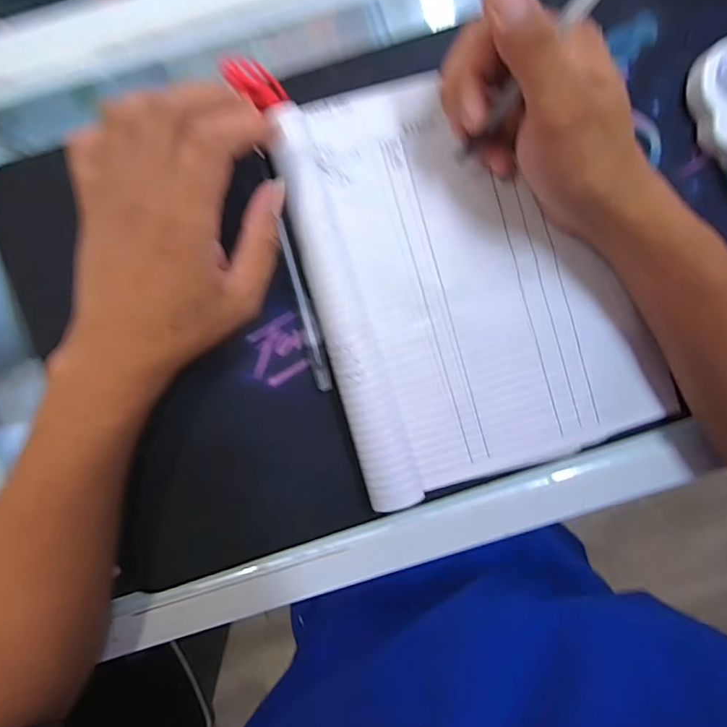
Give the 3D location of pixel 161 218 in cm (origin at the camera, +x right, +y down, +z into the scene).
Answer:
(-9.2, -6.6, 21.2)

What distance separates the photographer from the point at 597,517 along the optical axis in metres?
1.538

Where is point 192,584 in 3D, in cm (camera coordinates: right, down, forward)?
(-11.9, 15.2, 32.8)

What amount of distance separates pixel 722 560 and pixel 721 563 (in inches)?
0.49

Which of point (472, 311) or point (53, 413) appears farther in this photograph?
point (472, 311)

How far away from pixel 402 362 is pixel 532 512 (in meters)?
0.141

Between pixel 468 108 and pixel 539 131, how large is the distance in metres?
0.041

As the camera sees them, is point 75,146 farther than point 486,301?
No

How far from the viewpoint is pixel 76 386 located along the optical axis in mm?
244

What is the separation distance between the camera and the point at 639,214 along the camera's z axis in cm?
25.0

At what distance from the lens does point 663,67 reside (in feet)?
0.985

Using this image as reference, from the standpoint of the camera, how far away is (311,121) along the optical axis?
28.1cm

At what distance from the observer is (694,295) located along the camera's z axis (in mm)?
264

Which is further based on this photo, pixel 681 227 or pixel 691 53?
pixel 691 53

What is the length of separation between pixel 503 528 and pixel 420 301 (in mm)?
166

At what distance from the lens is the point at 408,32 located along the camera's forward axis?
30.8 cm

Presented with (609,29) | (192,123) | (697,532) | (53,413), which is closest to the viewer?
(192,123)

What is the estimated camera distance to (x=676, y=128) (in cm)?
30.8

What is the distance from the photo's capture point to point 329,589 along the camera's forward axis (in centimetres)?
33.0

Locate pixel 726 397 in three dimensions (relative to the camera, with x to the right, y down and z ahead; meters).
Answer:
(0.209, 0.019, 0.281)

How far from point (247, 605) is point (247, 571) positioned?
0.024 metres

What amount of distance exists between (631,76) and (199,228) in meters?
0.288

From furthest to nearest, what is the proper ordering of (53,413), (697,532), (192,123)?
(697,532) → (53,413) → (192,123)
